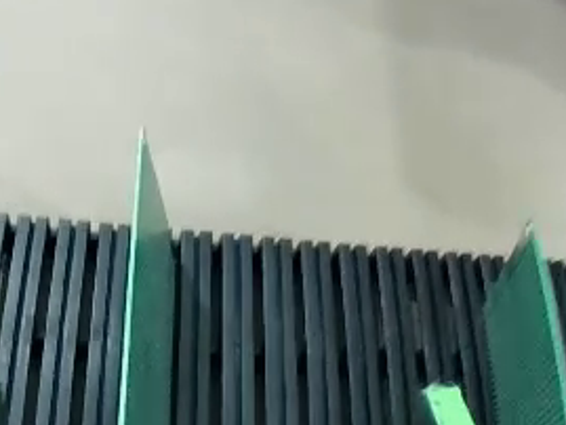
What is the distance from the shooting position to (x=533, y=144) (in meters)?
0.388

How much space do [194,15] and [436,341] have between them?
206 millimetres

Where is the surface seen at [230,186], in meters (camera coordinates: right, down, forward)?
(-0.023, -0.012, 0.331)

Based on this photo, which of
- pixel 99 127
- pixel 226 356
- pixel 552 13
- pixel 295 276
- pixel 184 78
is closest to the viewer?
pixel 226 356

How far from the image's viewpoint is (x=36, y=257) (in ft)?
0.882

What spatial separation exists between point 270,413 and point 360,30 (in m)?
0.224

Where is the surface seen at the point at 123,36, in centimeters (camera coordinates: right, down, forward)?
(-7.9, -8.7, 36.1)

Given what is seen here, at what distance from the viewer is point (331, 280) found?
295 millimetres

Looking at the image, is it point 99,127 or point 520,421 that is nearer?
point 520,421

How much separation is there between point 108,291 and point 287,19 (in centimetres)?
19.1

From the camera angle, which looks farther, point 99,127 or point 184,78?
point 184,78

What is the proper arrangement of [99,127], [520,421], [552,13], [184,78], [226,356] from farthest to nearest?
[552,13], [184,78], [99,127], [226,356], [520,421]

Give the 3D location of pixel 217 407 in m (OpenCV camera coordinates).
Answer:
(-0.022, 0.069, 0.262)

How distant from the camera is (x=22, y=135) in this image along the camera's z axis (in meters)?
0.319

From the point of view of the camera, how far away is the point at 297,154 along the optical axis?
348 mm

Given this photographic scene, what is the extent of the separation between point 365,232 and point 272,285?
0.064 metres

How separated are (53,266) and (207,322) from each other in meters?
0.061

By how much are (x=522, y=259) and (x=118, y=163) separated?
0.175 metres

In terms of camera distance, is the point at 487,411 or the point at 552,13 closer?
the point at 487,411

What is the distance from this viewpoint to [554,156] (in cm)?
38.7

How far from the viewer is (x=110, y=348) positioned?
0.260 meters

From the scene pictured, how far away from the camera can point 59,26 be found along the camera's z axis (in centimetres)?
35.6

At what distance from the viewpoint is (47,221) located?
279 millimetres
